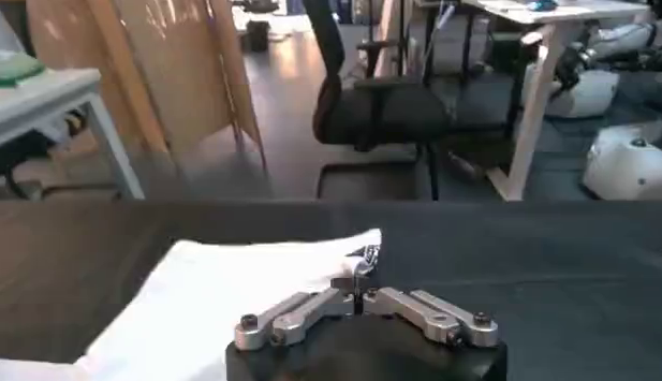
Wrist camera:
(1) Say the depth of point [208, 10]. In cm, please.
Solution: Estimated at 208.0 cm.
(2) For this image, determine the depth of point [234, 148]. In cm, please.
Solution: It's roughly 245.2 cm from the lens.
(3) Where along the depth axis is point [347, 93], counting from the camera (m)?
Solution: I'd say 1.301 m.
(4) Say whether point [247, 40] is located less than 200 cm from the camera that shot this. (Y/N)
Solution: N
